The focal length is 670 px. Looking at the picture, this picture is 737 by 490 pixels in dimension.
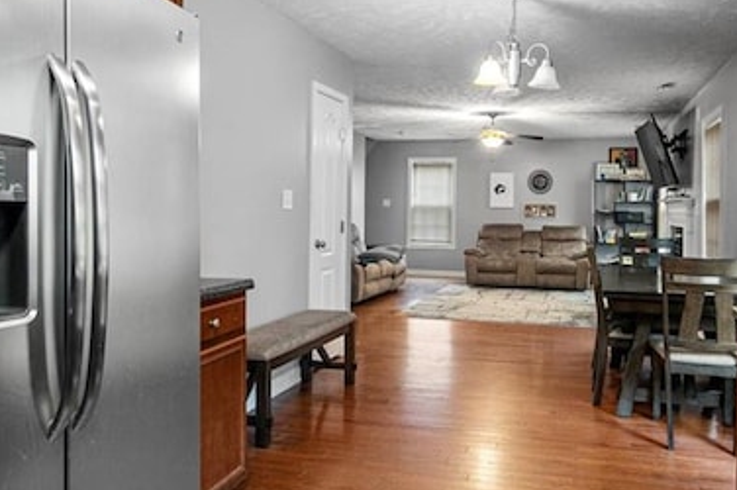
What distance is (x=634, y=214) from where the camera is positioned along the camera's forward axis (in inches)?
402

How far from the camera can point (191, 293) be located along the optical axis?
187 centimetres

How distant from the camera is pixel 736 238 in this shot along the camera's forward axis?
4847 millimetres

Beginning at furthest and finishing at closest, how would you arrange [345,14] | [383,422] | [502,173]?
1. [502,173]
2. [345,14]
3. [383,422]

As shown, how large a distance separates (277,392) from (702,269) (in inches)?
105

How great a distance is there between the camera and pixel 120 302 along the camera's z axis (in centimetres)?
159

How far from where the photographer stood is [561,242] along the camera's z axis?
10469 millimetres

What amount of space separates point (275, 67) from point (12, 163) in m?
3.17

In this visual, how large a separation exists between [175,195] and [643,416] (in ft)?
9.95

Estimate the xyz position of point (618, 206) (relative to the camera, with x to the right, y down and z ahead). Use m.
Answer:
(4.00, -0.61, 10.28)

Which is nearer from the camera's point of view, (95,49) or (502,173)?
(95,49)

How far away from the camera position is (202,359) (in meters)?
2.44

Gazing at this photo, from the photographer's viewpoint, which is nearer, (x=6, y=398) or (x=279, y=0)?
(x=6, y=398)

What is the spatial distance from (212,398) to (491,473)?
1260mm

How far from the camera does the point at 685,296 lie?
3.37 metres

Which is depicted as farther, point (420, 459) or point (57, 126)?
point (420, 459)

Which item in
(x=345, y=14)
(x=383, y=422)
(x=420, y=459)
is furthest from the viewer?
(x=345, y=14)

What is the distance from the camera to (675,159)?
765 centimetres

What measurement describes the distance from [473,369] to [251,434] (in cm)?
188

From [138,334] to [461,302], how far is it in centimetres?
704

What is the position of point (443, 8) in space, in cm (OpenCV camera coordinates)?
(48, -146, 415)

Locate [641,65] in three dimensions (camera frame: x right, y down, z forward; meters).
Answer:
(2.32, -1.52, 5.46)

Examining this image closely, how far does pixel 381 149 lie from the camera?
482 inches
